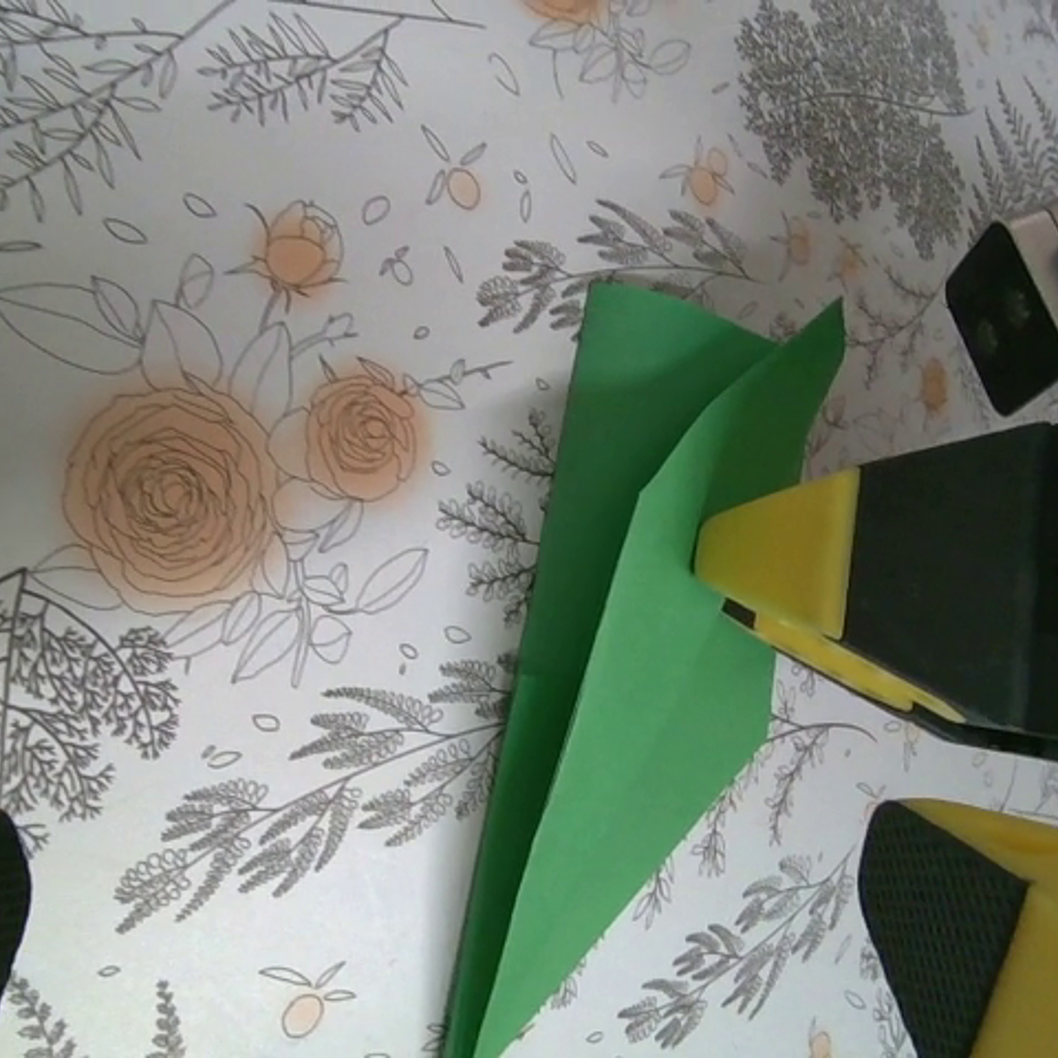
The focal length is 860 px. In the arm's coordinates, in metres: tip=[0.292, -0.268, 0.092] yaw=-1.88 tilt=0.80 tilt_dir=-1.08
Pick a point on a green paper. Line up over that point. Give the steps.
Green paper: at (605, 783)
Spot straight below the gripper: (194, 752)
Error right in the image ≈ 0.086 m
Error up in the image ≈ -0.013 m
Image right, in the arm's axes = (cos(yaw), sin(yaw)) = (cos(-1.88), sin(-1.88)) = (-0.304, -0.953)
Image up, in the arm's axes = (-sin(yaw), cos(yaw)) = (0.953, -0.304)
Move = error right × image right + error up × image up = 0.086 × (-0.304, -0.953) + (-0.013) × (0.953, -0.304) = (-0.039, -0.078) m
Target = tip + move = (0.292, -0.268) + (-0.039, -0.078) = (0.253, -0.346) m
Distance to move = √((-0.039)² + (-0.078)²) = 0.087 m
Lined up before moving (within 0.02 m)? 0.087 ≥ 0.02, so no
